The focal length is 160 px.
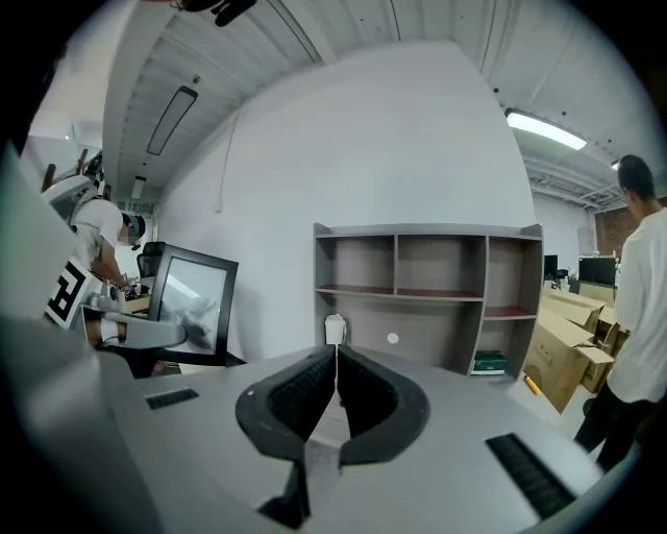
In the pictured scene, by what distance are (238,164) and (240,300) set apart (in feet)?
3.487

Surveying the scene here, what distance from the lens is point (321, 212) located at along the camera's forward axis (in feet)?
2.449

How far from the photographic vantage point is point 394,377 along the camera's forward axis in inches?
2.52

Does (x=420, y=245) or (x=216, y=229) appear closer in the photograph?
(x=420, y=245)

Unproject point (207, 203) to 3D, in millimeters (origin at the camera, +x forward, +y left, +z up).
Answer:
(1181, 1194, 588)

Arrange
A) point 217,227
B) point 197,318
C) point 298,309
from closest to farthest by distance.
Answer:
point 197,318, point 298,309, point 217,227

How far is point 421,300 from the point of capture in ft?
1.934

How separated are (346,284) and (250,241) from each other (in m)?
0.687

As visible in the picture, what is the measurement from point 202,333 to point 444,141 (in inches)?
39.00

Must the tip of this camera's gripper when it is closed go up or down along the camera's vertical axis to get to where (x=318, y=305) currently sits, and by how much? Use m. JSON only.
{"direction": "down", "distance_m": 0.111}

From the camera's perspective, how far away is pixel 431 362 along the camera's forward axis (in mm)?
569

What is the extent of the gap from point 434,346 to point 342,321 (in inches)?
16.49

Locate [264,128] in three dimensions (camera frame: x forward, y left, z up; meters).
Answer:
(0.904, 0.538, 1.043)

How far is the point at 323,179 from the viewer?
0.737 m

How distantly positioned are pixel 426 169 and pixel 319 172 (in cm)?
51.5

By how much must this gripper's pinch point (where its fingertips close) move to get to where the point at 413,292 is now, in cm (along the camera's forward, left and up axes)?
(42.9, -29.0, -4.1)

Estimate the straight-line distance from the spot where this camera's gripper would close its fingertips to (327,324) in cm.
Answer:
61.0

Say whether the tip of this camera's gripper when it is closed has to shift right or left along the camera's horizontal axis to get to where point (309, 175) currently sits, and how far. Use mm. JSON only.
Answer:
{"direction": "left", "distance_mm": 134}

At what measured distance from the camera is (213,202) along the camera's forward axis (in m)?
1.141

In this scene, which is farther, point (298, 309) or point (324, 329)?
point (298, 309)

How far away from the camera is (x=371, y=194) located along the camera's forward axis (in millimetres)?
652

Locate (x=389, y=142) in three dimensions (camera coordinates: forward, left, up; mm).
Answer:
(604, -252, 583)

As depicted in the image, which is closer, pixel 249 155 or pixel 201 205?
pixel 249 155

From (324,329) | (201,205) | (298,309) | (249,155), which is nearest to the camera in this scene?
(324,329)

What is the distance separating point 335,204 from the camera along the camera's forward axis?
0.719 meters

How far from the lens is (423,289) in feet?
1.913

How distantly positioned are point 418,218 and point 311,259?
52.3 cm
